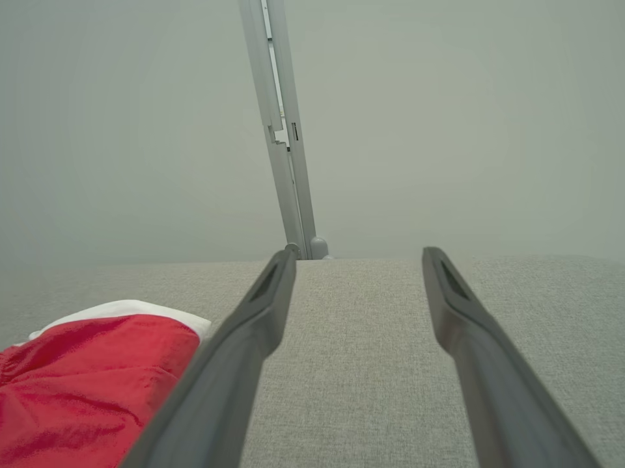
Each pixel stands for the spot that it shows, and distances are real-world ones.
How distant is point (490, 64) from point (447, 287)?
606mm

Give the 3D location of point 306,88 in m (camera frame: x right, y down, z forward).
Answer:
(-0.009, -0.278, 0.612)

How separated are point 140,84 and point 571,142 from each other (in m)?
0.837

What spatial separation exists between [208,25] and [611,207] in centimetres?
85.4

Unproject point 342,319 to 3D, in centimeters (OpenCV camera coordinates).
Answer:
(2.9, 8.1, 30.2)

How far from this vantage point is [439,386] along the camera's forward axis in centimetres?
22.2

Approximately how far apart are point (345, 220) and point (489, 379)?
2.173ft

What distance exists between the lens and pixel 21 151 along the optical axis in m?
0.778

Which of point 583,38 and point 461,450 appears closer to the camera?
point 461,450

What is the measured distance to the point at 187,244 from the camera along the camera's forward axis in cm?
80.8

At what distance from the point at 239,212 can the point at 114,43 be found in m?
0.395

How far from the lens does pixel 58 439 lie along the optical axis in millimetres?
196

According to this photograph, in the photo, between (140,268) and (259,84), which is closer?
(140,268)

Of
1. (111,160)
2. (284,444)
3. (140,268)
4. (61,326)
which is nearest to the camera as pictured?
(284,444)

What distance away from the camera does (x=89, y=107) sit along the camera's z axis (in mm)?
699

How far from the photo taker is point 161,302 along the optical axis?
37.2cm

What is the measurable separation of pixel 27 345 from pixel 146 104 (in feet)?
1.843

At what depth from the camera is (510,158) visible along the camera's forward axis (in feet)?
1.916

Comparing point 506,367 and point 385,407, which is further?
point 385,407

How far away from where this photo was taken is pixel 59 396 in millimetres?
215

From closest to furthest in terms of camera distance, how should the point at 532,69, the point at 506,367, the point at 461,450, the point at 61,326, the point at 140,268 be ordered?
the point at 506,367, the point at 461,450, the point at 61,326, the point at 140,268, the point at 532,69

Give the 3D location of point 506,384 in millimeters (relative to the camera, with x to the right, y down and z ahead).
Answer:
(38, 30, 59)

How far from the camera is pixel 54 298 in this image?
0.417 m
